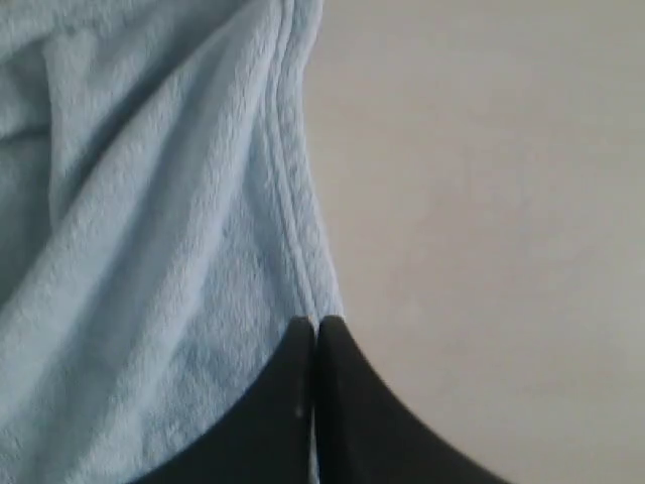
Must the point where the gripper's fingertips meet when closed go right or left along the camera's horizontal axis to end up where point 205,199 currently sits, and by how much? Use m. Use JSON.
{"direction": "left", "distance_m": 0.058}

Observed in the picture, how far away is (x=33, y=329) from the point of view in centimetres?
23.3

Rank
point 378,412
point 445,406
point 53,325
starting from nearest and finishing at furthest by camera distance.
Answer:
point 378,412 → point 53,325 → point 445,406

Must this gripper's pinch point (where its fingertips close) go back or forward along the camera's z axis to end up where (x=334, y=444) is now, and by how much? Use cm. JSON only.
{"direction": "back", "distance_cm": 4.1}

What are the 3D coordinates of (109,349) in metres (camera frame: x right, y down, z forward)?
(-0.104, 0.063, 0.245)

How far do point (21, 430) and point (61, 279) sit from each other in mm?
75

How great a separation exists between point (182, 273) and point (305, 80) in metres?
0.126

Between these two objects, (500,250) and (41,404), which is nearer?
(41,404)

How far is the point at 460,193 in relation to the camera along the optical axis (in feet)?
0.946

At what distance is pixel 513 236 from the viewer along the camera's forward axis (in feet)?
0.957

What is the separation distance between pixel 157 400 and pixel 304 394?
193mm

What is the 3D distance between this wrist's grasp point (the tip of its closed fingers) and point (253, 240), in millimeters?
150

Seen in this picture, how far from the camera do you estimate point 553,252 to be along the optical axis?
11.61 inches

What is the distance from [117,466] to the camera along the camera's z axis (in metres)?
0.241

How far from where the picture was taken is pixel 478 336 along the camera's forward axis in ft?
0.930

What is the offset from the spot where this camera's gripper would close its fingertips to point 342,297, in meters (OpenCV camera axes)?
(0.012, 0.011, 0.152)

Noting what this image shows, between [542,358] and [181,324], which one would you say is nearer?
[181,324]

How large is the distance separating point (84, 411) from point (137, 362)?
3.5 centimetres

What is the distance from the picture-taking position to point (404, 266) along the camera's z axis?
0.279 metres

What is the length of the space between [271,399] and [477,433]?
0.238m

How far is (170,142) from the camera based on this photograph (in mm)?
255

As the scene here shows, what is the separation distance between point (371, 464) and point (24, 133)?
0.841ft

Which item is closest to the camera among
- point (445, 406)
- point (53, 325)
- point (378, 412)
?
point (378, 412)

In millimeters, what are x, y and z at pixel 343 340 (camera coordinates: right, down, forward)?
(5, 25, 104)

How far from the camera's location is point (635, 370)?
298 millimetres

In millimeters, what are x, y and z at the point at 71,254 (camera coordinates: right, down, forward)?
(-118, 16, 237)
